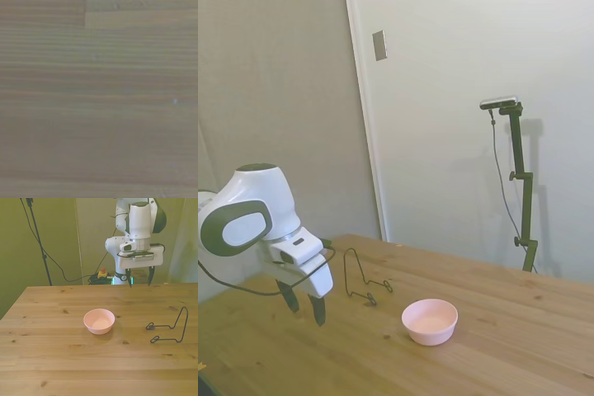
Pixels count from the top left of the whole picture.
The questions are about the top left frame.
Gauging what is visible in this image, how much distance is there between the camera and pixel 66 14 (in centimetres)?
26.3

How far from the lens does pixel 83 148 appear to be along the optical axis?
247 millimetres

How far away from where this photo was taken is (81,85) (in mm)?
255

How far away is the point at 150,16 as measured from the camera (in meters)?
0.26

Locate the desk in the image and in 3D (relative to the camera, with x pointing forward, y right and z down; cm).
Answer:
(61,117), at (25.0, -2.2, 1.1)

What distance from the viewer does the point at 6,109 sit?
0.820 feet

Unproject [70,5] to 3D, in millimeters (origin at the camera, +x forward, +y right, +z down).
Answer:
(264, -18, -58)

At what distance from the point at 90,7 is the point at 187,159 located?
107 millimetres

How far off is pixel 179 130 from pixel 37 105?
84 millimetres

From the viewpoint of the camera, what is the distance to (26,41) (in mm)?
259

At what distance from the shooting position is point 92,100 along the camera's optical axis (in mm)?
253

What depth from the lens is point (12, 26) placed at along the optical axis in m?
0.26

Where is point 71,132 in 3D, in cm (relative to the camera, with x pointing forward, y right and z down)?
(24.9, -1.6, 2.0)

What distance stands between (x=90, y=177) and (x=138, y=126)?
4.0cm

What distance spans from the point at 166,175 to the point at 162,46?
3.01 inches
